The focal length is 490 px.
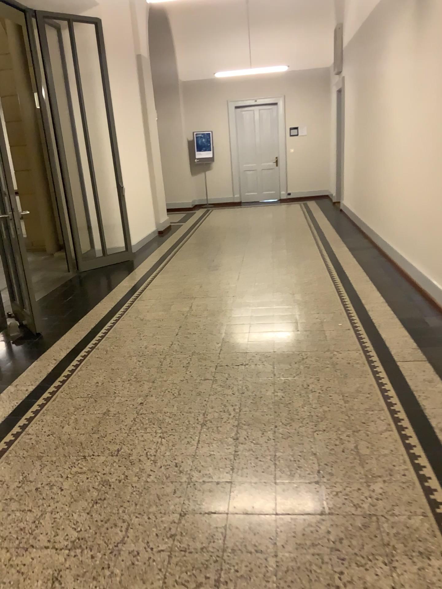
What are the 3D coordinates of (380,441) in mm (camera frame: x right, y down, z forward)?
(789, 759, 2414)

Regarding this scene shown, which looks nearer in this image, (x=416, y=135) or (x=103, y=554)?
(x=103, y=554)

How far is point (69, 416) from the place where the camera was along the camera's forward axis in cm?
288

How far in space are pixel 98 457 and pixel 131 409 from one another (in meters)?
0.48

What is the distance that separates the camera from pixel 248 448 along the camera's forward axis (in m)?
2.46

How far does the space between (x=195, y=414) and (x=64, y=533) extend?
1.00 meters

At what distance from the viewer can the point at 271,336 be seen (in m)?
3.84

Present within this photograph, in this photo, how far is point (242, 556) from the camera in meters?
1.83

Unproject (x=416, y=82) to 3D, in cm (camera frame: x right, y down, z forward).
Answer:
(180, -188, 447)

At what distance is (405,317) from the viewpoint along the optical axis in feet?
13.1

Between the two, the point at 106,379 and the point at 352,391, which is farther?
the point at 106,379

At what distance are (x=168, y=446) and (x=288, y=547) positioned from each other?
881 millimetres

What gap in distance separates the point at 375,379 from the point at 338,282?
2.05 meters

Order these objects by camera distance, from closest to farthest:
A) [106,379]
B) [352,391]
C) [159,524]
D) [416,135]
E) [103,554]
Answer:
[103,554], [159,524], [352,391], [106,379], [416,135]

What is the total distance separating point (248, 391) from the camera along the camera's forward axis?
3037 mm

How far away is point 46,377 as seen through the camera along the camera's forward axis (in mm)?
3398

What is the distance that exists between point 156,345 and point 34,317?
1509 millimetres

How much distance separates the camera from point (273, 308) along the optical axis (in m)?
4.43

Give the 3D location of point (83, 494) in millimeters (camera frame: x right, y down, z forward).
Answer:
(-621, 936, 2213)

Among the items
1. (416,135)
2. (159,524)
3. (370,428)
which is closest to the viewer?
(159,524)

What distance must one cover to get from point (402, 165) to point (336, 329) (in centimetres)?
211

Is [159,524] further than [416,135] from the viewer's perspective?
No

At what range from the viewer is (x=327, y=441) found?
2.46m
